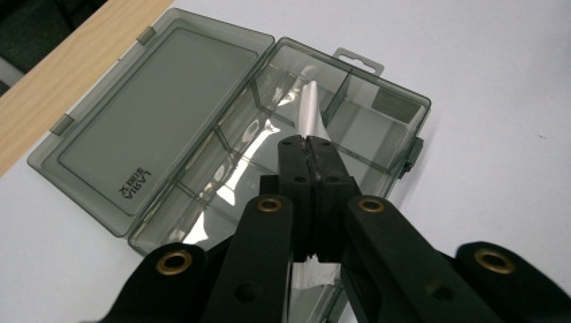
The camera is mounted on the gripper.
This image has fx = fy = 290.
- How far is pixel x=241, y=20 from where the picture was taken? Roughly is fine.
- 30 centimetres
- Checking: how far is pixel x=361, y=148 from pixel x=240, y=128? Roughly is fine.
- 10 centimetres
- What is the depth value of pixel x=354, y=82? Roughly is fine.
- 24 centimetres
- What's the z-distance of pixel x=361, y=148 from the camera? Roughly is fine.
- 24 centimetres
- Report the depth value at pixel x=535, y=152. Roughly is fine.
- 24 centimetres
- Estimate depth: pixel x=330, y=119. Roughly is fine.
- 24 centimetres
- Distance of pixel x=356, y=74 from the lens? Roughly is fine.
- 23 centimetres
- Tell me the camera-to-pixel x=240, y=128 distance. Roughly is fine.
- 25 centimetres
